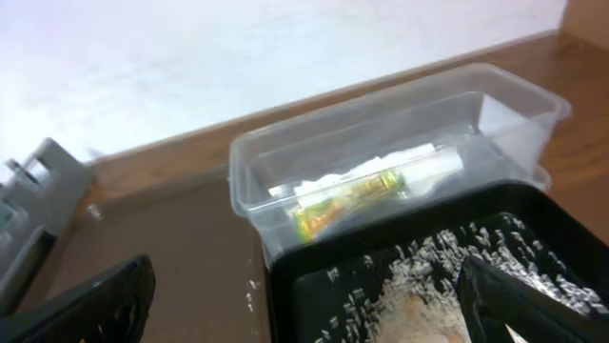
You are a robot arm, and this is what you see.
Q1. gripper-frame offset to the black tray near column 307, row 298? No need to be exact.
A1. right by 1 cm; down by 17 cm; forward by 15 cm

